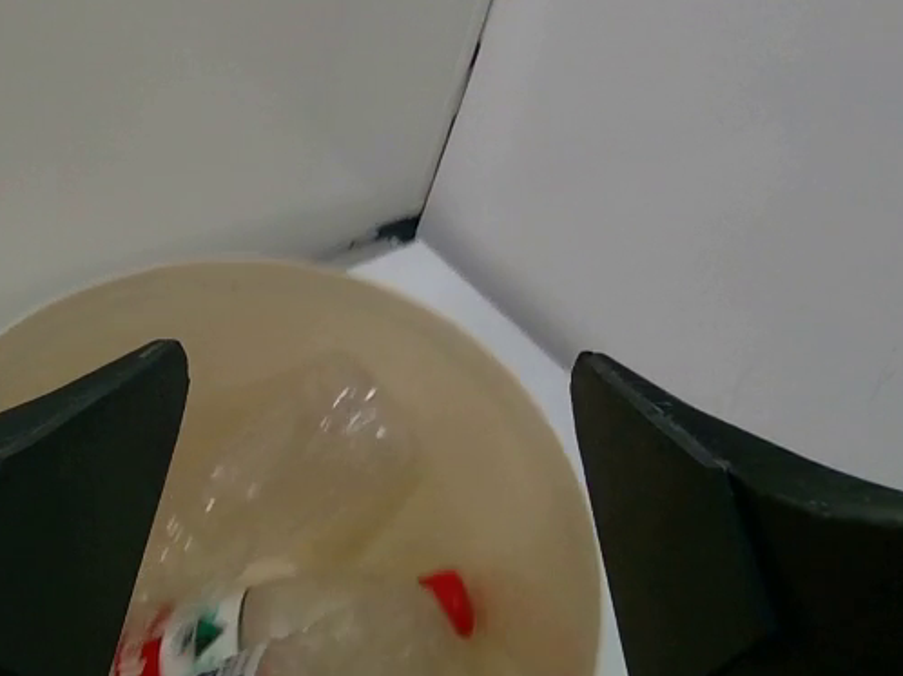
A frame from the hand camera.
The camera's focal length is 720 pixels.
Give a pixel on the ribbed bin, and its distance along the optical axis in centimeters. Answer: There isn't a ribbed bin in this view.
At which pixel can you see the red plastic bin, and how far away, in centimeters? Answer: I'd need a view that shows the red plastic bin, and this one doesn't.
